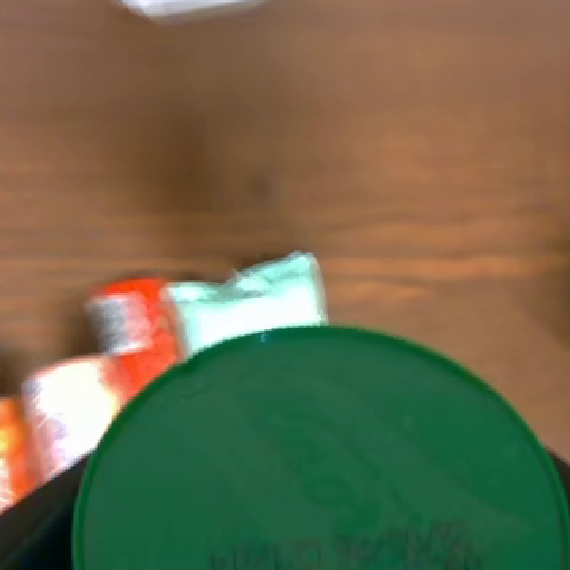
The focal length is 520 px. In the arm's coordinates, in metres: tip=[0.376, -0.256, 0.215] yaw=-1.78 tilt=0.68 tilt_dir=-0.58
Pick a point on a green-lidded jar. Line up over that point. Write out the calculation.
Green-lidded jar: pixel (317, 452)
Spot straight below the gripper: (304, 467)
Error right in the picture ≈ -0.007 m (measured parallel to the ground, though from here the point appears right of the landing spot)
Error up in the picture ≈ 0.007 m
Picture right, in the arm's axes = (cos(yaw), sin(yaw)) = (cos(-1.78), sin(-1.78)) = (-0.208, -0.978)
Picture up, in the arm's axes = (-sin(yaw), cos(yaw)) = (0.978, -0.208)
Move = error right · picture right + error up · picture up = -0.007 · (-0.208, -0.978) + 0.007 · (0.978, -0.208) = (0.008, 0.005) m
Target = tip + move = (0.376, -0.256) + (0.008, 0.005) = (0.384, -0.251) m
Length of the move = √(0.008² + 0.005²) = 0.009 m
Lined up already (within 0.02 m)? 0.009 < 0.02, so yes
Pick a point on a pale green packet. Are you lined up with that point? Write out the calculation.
Pale green packet: pixel (268, 300)
Spot straight below the gripper: (304, 467)
Error right in the picture ≈ 0.033 m (measured parallel to the ground, though from here the point appears left of the landing spot)
Error up in the picture ≈ 0.058 m
Picture right, in the arm's axes = (cos(yaw), sin(yaw)) = (cos(-1.78), sin(-1.78)) = (-0.208, -0.978)
Picture up, in the arm's axes = (-sin(yaw), cos(yaw)) = (0.978, -0.208)
Move = error right · picture right + error up · picture up = 0.033 · (-0.208, -0.978) + 0.058 · (0.978, -0.208) = (0.050, -0.044) m
Target = tip + move = (0.376, -0.256) + (0.050, -0.044) = (0.426, -0.300) m
Length of the move = √(0.050² + (-0.044)²) = 0.067 m
Lined up (within 0.02 m)? 0.067 ≥ 0.02, so no
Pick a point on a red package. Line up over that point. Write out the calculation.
Red package: pixel (127, 306)
Spot straight below the gripper: (304, 467)
Error right in the picture ≈ -0.044 m
Error up in the picture ≈ 0.053 m
Picture right, in the arm's axes = (cos(yaw), sin(yaw)) = (cos(-1.78), sin(-1.78)) = (-0.208, -0.978)
Picture up, in the arm's axes = (-sin(yaw), cos(yaw)) = (0.978, -0.208)
Move = error right · picture right + error up · picture up = -0.044 · (-0.208, -0.978) + 0.053 · (0.978, -0.208) = (0.061, 0.032) m
Target = tip + move = (0.376, -0.256) + (0.061, 0.032) = (0.437, -0.224) m
Length of the move = √(0.061² + 0.032²) = 0.069 m
Lined up already (within 0.02 m)? 0.069 ≥ 0.02, so no
